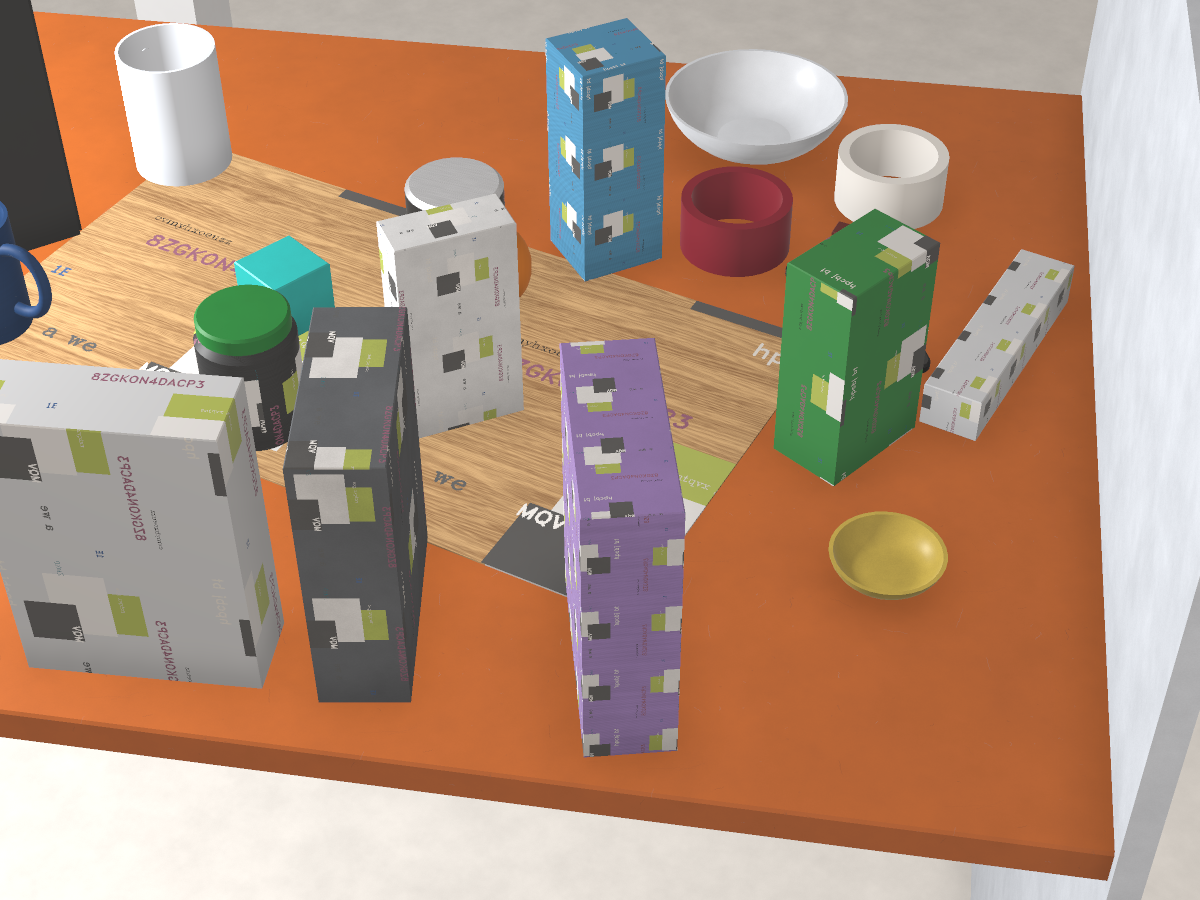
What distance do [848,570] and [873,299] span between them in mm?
188

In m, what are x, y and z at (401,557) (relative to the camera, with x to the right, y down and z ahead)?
(-0.123, 0.067, 1.193)

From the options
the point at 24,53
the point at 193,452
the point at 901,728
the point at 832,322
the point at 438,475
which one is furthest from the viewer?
the point at 24,53

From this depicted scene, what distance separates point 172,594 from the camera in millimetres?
1210

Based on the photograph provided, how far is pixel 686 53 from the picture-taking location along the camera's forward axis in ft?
11.213

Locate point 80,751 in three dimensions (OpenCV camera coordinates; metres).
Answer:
(-0.605, 0.351, 2.235)

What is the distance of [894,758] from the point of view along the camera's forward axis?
1.215 meters

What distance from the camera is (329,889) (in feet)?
6.857

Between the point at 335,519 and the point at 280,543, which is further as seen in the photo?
the point at 280,543

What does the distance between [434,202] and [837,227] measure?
1.117 feet

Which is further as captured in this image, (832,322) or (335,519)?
(832,322)

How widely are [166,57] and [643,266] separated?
0.474 metres

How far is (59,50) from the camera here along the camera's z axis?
6.167ft

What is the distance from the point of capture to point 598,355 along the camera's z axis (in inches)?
46.64

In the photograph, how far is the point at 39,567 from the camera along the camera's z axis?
1.208 m

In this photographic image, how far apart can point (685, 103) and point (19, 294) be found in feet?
2.028

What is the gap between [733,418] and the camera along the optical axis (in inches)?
57.49
